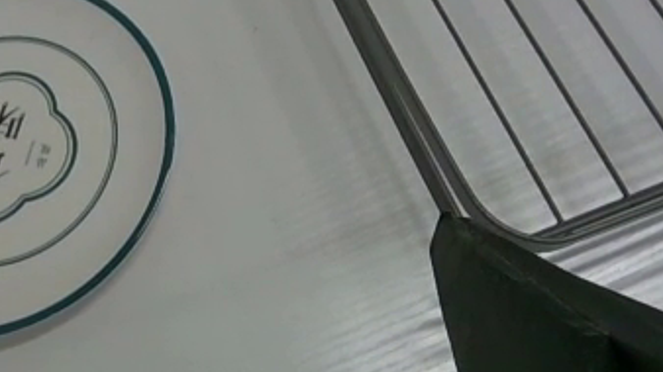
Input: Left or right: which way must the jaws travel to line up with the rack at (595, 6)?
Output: right
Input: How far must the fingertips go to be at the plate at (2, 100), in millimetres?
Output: 251
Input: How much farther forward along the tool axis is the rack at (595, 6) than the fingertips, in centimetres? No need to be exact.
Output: 20
